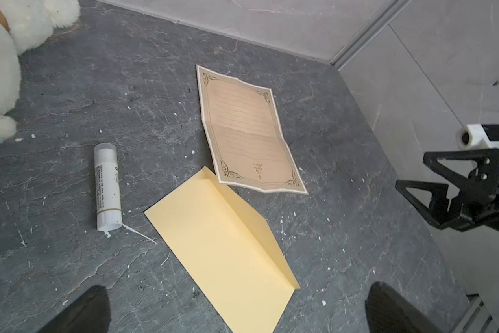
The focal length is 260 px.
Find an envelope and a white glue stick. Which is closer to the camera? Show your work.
Envelope: at (217, 235), depth ~ 37.4 cm
White glue stick: at (106, 166), depth ~ 31.6 cm
Compare the depths: 31.6 < 37.4
Closer to the camera: white glue stick
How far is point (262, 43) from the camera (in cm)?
74.3
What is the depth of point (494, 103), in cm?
63.1
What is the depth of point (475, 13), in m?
0.654
